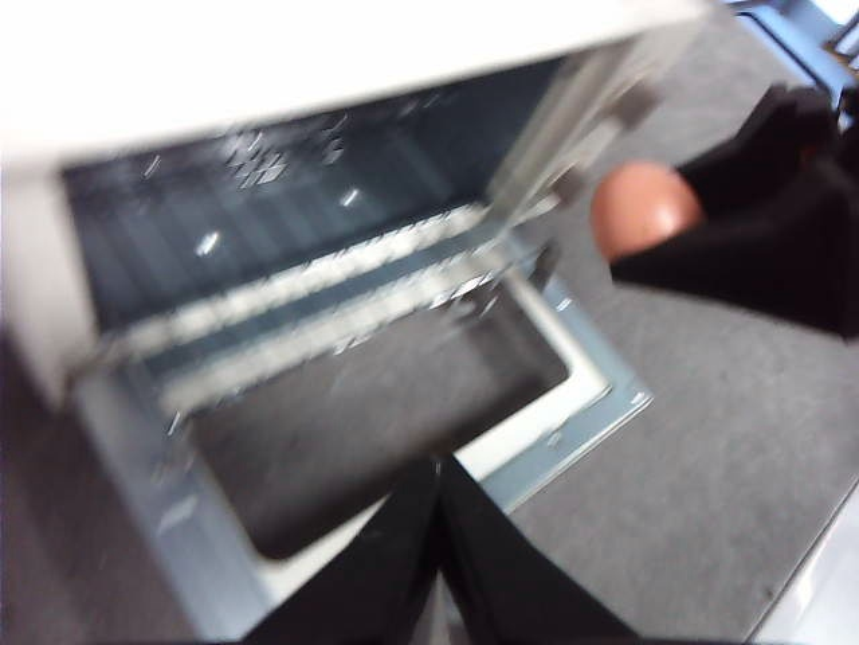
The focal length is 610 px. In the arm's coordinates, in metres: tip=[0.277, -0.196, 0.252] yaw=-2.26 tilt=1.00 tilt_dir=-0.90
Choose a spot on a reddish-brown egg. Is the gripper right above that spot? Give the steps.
Reddish-brown egg: pixel (642, 204)
Spot straight below the gripper: (299, 638)
Error right in the picture ≈ 0.086 m
Error up in the picture ≈ 0.122 m
Picture right, in the arm's axes = (cos(yaw), sin(yaw)) = (cos(-2.26), sin(-2.26)) = (-0.636, -0.772)
Picture up, in the arm's axes = (-sin(yaw), cos(yaw)) = (0.772, -0.636)
Move = error right × picture right + error up × picture up = 0.086 × (-0.636, -0.772) + 0.122 × (0.772, -0.636) = (0.039, -0.144) m
New position = tip + move = (0.277, -0.196) + (0.039, -0.144) = (0.316, -0.340) m
Length of the move = √(0.039² + (-0.144)²) = 0.149 m
Lined up (within 0.02 m)? 0.149 ≥ 0.02, so no
